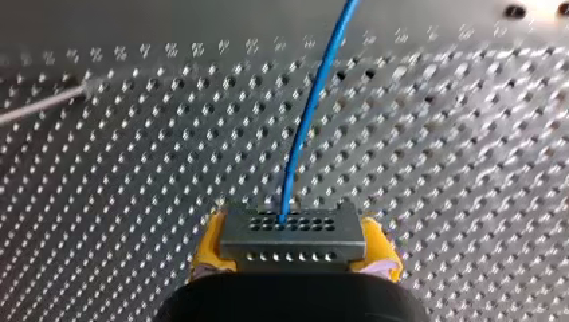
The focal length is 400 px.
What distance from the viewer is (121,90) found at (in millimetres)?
311

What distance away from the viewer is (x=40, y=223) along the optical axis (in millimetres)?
381

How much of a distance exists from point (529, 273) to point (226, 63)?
0.942 feet

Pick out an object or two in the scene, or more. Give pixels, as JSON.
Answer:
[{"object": "cable", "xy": [316, 101]}, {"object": "connector", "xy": [293, 236]}]

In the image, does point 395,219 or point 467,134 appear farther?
point 395,219

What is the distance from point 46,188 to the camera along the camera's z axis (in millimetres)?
363

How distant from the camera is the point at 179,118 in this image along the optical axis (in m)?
0.314

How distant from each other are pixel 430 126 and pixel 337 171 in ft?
0.243

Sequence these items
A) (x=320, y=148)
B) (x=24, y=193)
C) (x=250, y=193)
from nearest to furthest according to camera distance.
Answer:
(x=320, y=148) < (x=250, y=193) < (x=24, y=193)

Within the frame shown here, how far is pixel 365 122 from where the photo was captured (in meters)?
0.292

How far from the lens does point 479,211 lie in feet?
1.011

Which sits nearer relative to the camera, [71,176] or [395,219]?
[395,219]

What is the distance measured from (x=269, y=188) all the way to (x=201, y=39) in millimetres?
123

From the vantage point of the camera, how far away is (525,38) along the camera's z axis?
252 mm

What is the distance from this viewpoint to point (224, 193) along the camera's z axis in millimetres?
337

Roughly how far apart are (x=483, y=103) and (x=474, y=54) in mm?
35

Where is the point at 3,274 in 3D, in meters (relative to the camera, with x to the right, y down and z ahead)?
(-0.295, 0.106, 0.421)

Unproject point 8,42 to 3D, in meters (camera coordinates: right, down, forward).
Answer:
(-0.212, -0.099, 0.308)
